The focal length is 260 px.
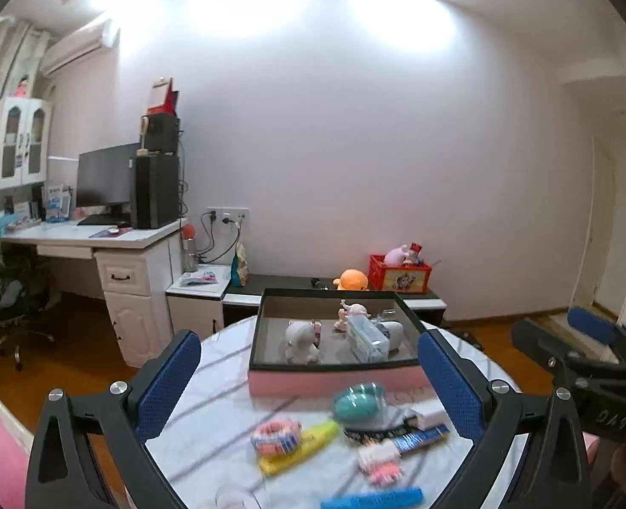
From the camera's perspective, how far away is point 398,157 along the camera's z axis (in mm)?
1429

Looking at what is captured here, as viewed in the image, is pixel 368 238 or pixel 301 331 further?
pixel 368 238

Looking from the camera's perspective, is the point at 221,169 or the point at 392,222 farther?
the point at 392,222

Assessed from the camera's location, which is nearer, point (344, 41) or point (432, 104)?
point (344, 41)

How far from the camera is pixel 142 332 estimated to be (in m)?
1.03

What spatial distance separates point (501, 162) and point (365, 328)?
6.151 feet

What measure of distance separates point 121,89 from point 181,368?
6.527 ft

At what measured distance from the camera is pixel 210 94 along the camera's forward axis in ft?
4.06

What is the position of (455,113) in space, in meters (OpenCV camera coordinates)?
(0.953, -0.932, 1.367)

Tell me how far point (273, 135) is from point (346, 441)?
142.8 cm

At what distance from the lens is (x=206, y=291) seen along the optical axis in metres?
1.19

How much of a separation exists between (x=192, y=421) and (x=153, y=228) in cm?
110.9

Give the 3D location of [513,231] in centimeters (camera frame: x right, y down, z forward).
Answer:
(158.9, -18.3, 163.2)

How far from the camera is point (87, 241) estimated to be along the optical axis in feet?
2.86

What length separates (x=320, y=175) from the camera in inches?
56.14

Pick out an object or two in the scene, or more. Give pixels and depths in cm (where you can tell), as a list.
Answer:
- pink box (334,381): 31.1 cm
- blue comb (370,500)
- white desk (122,265): 92.1 cm

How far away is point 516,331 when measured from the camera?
116 mm

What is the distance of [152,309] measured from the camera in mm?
1001
